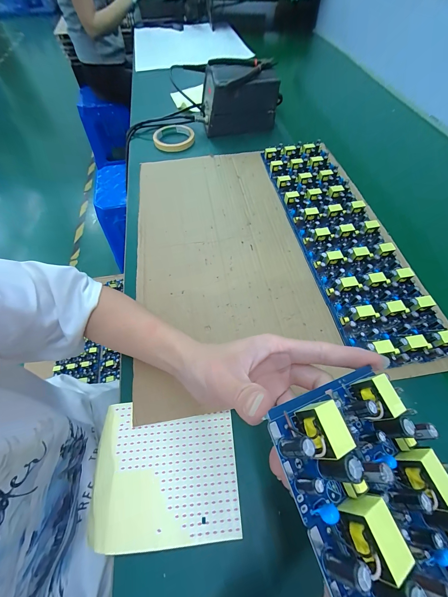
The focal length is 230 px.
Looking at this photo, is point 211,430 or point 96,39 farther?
point 96,39

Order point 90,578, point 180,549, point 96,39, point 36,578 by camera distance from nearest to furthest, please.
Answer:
point 180,549 < point 36,578 < point 90,578 < point 96,39

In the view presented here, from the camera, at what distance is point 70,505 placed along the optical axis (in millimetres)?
289

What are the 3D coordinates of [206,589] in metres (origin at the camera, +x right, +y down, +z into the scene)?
(-0.015, 0.250, 0.197)

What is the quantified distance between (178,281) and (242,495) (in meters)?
0.268

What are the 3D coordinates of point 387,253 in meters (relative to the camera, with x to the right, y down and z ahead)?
(0.246, -0.067, 0.347)

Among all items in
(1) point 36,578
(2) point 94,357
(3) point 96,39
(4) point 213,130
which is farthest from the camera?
(3) point 96,39

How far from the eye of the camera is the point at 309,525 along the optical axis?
0.099 m

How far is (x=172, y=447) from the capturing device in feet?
0.808

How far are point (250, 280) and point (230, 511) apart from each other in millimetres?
265

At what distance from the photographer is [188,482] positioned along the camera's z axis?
23.1 centimetres

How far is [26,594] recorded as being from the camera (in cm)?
24.0

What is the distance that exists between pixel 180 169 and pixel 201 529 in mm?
574

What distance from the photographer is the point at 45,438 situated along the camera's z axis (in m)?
0.249

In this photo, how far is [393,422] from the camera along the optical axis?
5.05 inches

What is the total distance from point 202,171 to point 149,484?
1.714 feet

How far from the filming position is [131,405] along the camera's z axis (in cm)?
26.8

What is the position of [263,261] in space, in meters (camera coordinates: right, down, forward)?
(0.063, -0.058, 0.366)

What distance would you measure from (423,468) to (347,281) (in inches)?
9.35

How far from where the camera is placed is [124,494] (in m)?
0.230

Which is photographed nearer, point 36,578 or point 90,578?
point 36,578

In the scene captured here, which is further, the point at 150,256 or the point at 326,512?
the point at 150,256

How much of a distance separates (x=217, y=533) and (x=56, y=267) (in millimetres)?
314
